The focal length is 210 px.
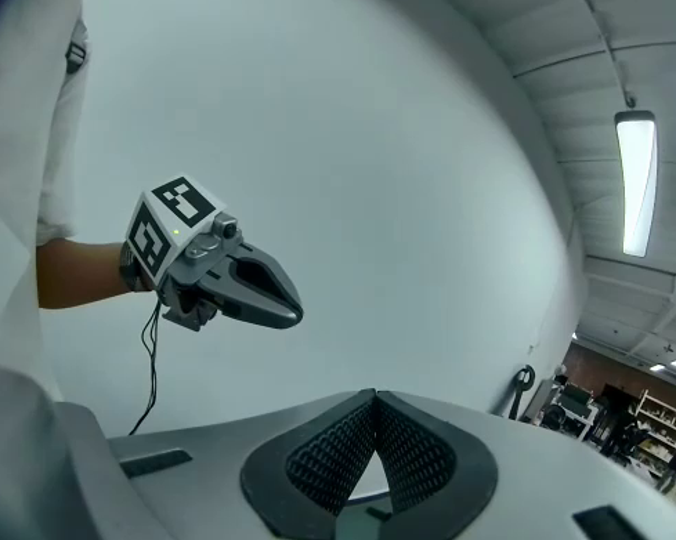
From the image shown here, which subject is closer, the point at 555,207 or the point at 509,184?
the point at 509,184

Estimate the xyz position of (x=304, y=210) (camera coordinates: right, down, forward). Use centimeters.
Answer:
(-8.2, -14.4, 50.7)

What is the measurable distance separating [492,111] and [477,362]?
4.006 ft

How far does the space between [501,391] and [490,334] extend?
696 millimetres

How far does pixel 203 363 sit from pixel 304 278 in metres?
0.352

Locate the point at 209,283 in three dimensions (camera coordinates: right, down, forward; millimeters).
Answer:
(-121, 11, 187)

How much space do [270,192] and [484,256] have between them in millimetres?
815

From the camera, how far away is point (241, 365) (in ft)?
1.694

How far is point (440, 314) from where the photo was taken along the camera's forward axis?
2.323 ft

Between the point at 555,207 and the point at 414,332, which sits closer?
the point at 414,332

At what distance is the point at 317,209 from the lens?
0.515 metres

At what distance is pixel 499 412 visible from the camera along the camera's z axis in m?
1.150

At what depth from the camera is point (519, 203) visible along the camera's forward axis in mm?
766

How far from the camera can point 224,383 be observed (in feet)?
1.668

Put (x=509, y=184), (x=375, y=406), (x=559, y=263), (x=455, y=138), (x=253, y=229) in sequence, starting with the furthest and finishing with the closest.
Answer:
(x=559, y=263) > (x=509, y=184) > (x=455, y=138) > (x=253, y=229) > (x=375, y=406)

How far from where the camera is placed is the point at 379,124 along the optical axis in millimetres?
517

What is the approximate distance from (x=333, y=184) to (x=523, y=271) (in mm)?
1099

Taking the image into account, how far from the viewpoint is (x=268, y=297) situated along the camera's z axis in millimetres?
210

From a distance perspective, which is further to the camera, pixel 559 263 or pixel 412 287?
pixel 559 263

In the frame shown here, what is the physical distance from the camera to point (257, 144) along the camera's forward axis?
0.445m

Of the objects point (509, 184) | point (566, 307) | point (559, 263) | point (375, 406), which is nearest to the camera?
point (375, 406)

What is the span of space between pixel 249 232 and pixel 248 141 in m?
0.209

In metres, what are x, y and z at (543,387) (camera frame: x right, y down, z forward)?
(2.249, 1.304, 1.405)
